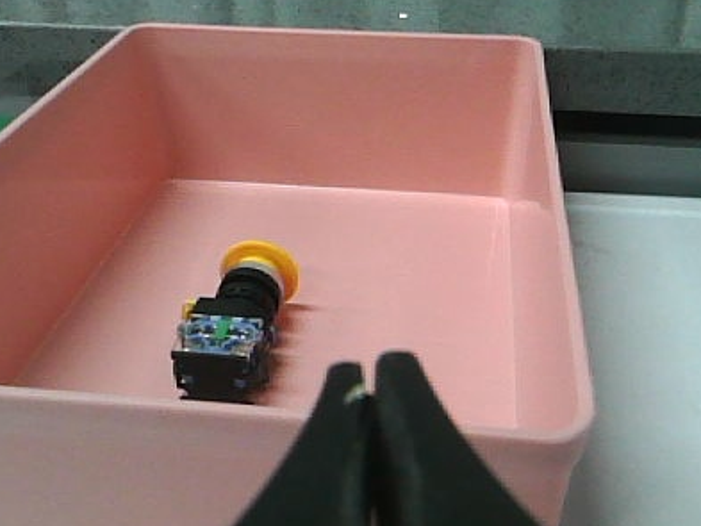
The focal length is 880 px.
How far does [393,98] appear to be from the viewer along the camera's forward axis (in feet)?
1.670

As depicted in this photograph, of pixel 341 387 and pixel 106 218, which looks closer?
pixel 341 387

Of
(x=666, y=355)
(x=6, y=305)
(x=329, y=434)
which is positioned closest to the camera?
(x=329, y=434)

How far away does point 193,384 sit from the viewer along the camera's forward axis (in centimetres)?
37.3

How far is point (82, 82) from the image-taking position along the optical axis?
447mm

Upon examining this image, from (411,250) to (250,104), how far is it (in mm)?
135

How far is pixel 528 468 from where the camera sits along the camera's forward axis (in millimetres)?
232

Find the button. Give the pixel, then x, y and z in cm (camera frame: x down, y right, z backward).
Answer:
(232, 321), at (2.5, -5.0, -37.9)

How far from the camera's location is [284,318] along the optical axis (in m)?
0.431

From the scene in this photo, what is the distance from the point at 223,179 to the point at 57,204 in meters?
0.144

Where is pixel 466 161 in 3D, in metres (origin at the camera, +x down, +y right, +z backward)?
(-0.061, 0.070, -0.525)

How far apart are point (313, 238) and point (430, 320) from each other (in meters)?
0.098

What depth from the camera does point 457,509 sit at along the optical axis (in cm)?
7.9

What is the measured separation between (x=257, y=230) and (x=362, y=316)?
101mm

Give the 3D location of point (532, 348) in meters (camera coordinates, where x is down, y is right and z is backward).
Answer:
(0.034, 0.072, -0.351)

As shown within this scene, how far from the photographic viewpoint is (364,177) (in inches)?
21.23

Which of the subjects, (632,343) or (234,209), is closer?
(632,343)

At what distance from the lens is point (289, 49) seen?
0.501 m
